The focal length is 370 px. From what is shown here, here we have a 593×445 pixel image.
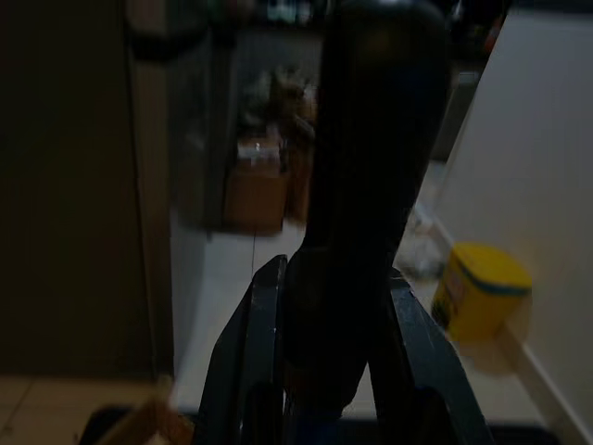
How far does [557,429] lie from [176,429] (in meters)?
0.949

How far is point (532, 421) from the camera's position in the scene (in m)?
0.959

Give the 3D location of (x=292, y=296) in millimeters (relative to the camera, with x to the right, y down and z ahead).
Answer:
(-2, 16, 80)

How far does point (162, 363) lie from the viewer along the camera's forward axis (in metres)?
0.848

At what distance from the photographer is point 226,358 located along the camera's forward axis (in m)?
0.068

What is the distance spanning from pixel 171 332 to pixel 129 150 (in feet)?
1.312

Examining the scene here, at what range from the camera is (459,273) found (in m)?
1.157

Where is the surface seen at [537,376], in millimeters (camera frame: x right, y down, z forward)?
(675, 437, 1035)

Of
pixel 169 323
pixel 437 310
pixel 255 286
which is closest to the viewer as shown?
pixel 255 286

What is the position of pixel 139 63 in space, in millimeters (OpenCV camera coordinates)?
(-248, -247, 562)

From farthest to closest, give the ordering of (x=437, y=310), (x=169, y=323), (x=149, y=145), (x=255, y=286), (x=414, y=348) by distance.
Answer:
1. (x=437, y=310)
2. (x=169, y=323)
3. (x=149, y=145)
4. (x=255, y=286)
5. (x=414, y=348)

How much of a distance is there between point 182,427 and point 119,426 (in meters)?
0.124

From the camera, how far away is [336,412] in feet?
0.296

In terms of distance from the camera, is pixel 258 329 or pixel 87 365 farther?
pixel 87 365

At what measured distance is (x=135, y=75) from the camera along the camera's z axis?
1.868 feet

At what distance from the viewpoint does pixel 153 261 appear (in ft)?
2.378

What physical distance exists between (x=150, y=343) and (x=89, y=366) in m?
0.159

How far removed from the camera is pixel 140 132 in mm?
615

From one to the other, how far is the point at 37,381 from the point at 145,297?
0.344 metres

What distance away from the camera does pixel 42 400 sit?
794mm

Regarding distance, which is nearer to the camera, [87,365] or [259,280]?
[259,280]

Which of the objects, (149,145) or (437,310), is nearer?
(149,145)

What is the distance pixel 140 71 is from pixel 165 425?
632mm
